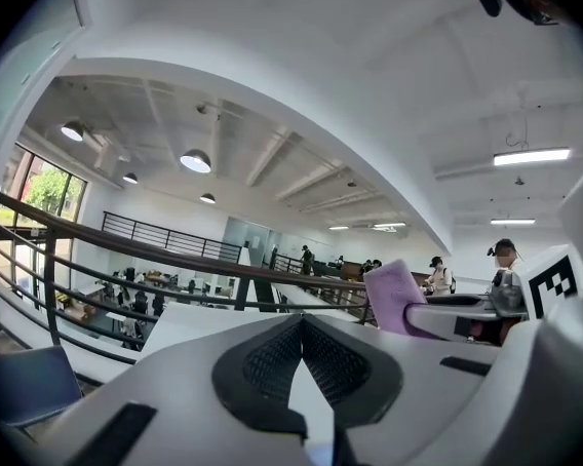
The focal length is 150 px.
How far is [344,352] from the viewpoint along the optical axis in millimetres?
70

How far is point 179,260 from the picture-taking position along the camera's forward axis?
0.738 meters

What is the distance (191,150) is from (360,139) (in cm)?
235.3

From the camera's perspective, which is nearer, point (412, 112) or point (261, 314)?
point (261, 314)

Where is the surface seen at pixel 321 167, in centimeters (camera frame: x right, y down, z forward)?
(87.2, -192.1, 433.2)

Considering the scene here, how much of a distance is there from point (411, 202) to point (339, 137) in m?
1.517

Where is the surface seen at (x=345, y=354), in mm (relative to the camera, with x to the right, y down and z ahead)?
(29, 67, 69)

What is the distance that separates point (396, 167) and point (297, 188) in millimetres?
4050

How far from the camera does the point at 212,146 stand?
3879 millimetres

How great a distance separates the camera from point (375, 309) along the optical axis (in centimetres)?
16.8

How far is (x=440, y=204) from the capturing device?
9.313ft

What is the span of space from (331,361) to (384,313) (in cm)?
12.2

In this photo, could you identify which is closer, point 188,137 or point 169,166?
point 188,137

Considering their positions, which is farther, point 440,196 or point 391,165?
point 440,196

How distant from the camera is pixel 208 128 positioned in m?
3.313

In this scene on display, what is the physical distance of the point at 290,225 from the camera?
6.816 m

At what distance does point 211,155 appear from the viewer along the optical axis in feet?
14.331
